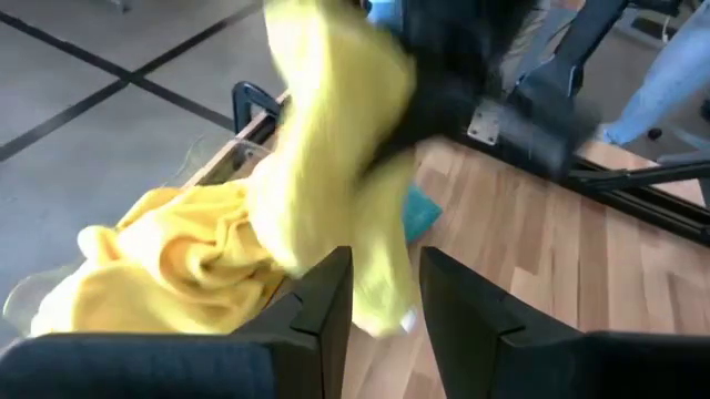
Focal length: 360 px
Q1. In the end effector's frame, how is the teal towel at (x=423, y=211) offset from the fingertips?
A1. Right by 3.0 in, down by 4.7 in, forward by 13.9 in

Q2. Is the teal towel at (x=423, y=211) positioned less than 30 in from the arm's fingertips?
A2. Yes

